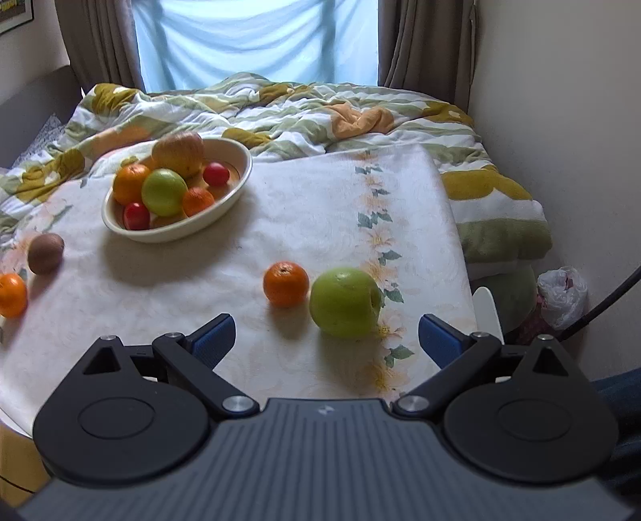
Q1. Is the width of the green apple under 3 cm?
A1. no

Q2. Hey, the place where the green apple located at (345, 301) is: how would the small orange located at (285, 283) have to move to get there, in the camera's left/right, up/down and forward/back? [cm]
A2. right by 4.3 cm, down by 0.8 cm, back by 2.9 cm

